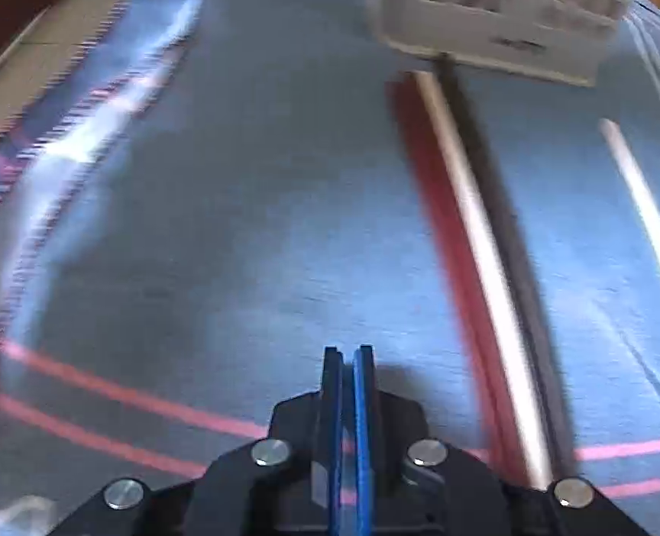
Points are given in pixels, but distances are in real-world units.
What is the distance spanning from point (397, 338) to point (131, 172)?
0.333 ft

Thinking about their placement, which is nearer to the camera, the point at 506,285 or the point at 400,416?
the point at 400,416

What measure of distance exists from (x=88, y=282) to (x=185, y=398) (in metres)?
0.04

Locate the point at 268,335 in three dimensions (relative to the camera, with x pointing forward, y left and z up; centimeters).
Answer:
(13.4, 1.8, -1.9)

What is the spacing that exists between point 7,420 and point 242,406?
0.07 metres

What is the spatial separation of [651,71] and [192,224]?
1.029ft

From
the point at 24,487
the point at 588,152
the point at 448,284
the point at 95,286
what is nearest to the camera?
the point at 24,487

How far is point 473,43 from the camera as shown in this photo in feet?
0.71

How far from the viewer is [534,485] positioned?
0.399ft

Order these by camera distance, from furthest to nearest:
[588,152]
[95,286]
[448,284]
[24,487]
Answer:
1. [588,152]
2. [448,284]
3. [95,286]
4. [24,487]

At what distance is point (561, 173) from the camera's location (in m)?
0.19

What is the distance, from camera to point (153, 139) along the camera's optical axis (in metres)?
0.15

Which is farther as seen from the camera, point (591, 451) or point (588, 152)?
point (588, 152)

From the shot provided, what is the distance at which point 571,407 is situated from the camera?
0.444 feet

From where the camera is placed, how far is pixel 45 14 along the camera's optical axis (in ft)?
0.36

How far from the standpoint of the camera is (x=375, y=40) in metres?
0.22

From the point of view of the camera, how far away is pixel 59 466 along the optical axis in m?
0.10

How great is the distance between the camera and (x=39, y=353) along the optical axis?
109mm

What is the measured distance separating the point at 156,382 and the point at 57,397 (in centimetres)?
2.8

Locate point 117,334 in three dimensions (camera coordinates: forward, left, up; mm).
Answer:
(120, 59, -19)

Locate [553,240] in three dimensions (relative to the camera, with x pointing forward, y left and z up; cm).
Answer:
(17.0, -8.8, 1.0)

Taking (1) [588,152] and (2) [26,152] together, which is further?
(1) [588,152]

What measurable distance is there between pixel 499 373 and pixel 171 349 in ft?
0.32
